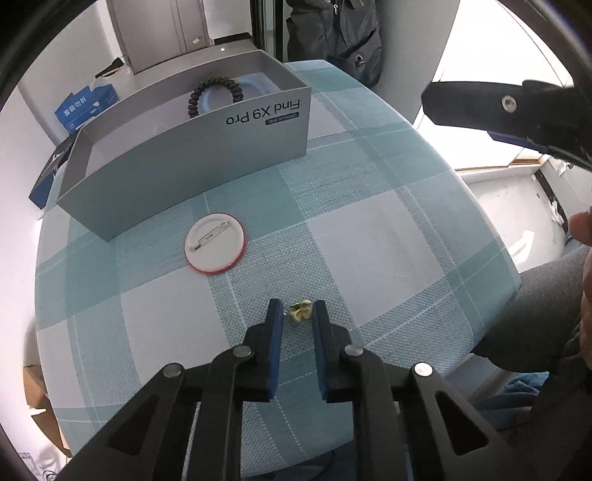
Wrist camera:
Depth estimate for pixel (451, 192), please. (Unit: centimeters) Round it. 16 centimeters.
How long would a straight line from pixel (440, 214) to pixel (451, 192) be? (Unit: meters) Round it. 0.03 meters.
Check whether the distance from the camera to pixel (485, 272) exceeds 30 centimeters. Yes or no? No.
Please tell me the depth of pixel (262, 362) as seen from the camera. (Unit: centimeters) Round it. 7 centimeters.
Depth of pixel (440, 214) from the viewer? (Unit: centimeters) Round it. 15 centimeters.
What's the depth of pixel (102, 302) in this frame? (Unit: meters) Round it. 0.12 meters.
